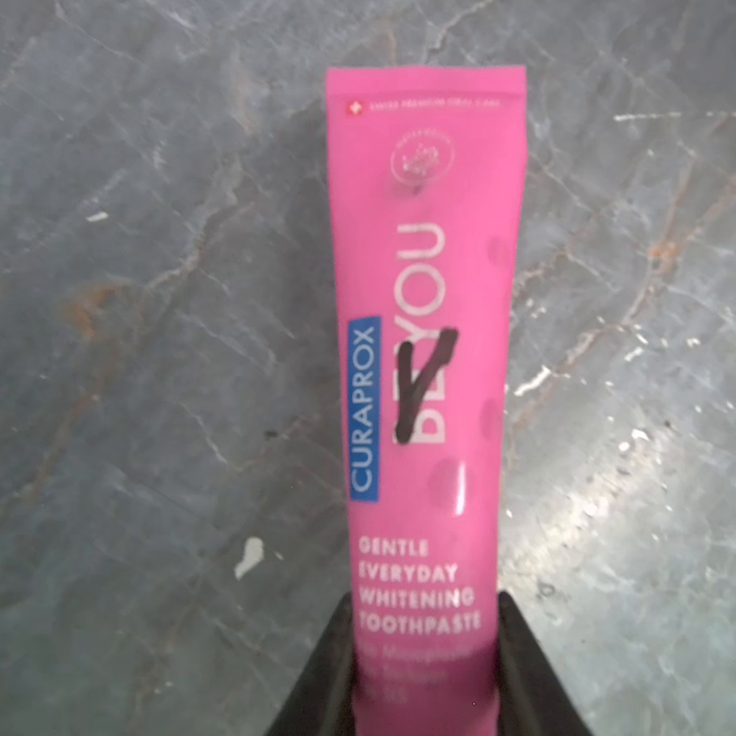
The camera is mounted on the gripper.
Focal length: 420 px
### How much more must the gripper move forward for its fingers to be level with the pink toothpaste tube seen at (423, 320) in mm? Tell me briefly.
12 millimeters.

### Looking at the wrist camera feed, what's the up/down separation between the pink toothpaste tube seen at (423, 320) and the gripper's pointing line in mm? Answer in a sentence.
You need 61 millimeters up.

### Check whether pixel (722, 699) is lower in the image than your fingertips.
Yes.

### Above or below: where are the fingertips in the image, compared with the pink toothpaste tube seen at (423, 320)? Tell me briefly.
In the image, the fingertips are below the pink toothpaste tube seen at (423, 320).

